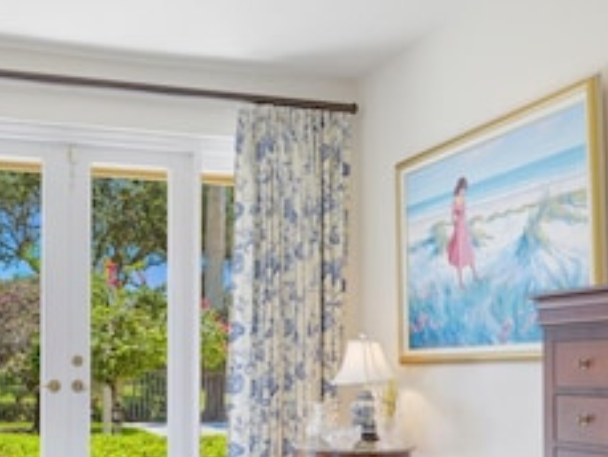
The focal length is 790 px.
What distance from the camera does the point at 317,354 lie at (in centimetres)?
488

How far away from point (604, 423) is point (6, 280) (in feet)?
9.98

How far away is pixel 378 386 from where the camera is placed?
468 cm

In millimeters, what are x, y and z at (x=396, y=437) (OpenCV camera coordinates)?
(487, 1155, 4491)

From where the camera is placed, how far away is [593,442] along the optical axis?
2.83 metres

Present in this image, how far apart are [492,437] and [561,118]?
1426 millimetres

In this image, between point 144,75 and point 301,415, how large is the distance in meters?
2.19

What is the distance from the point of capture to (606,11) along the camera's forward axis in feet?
11.7

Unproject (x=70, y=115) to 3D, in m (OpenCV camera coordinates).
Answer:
(-1.33, -0.65, 4.48)

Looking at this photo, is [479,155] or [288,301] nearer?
[479,155]

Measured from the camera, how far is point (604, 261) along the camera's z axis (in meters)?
3.43

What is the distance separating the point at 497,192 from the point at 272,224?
137cm

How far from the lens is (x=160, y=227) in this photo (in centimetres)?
485

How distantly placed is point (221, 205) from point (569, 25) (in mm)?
2127

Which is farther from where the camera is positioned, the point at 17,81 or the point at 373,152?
the point at 373,152

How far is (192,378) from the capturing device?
189 inches

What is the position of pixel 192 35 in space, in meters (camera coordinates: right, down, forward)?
(-0.62, -1.01, 4.39)

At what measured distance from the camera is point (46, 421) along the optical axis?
4.29 meters

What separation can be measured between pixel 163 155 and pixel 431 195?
5.14ft

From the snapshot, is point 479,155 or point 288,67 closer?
point 479,155

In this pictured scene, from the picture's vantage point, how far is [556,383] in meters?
3.01
